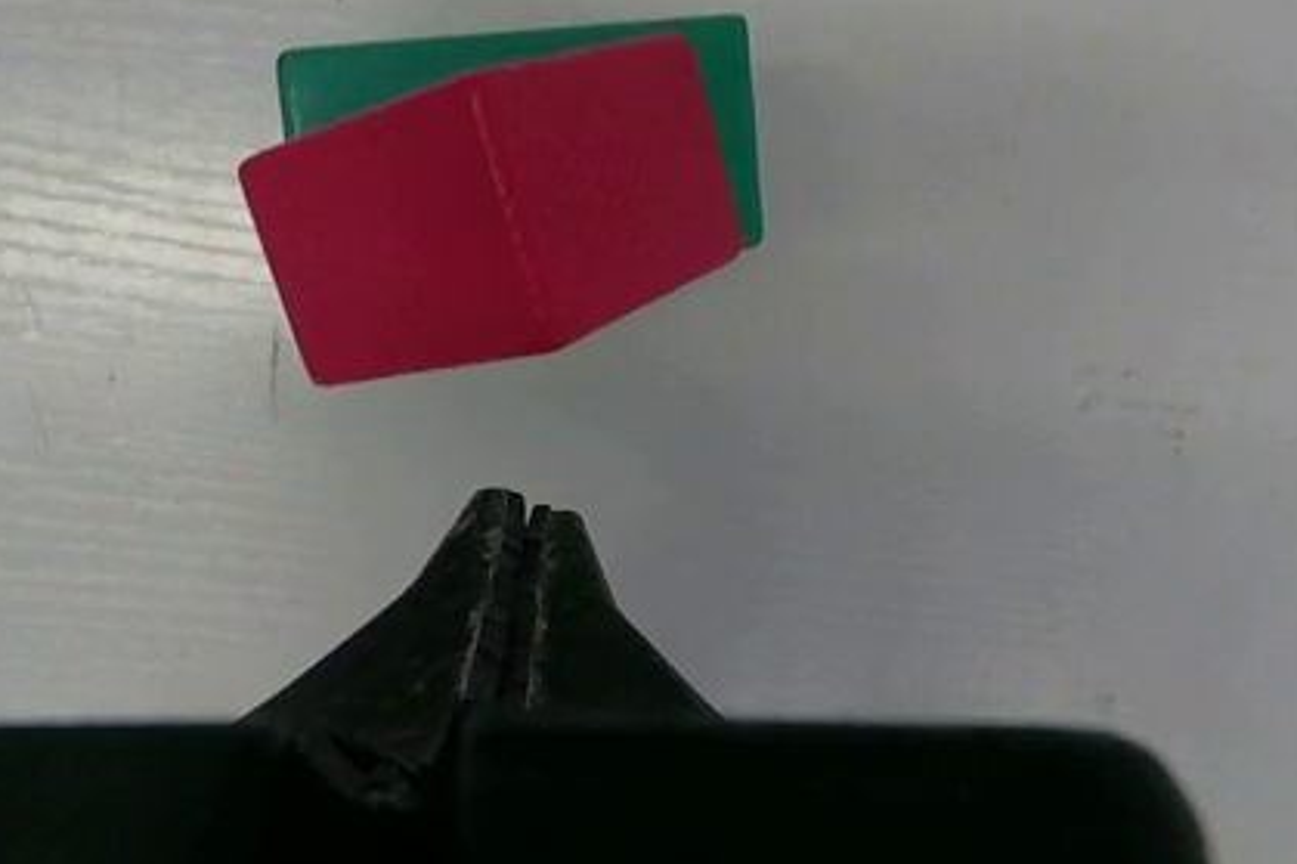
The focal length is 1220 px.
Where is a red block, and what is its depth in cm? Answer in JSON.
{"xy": [509, 209], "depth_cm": 12.6}
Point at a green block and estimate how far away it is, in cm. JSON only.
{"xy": [332, 85], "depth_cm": 15.2}
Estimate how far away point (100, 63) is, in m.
0.215
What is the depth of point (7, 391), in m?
0.222
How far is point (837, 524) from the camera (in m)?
0.247
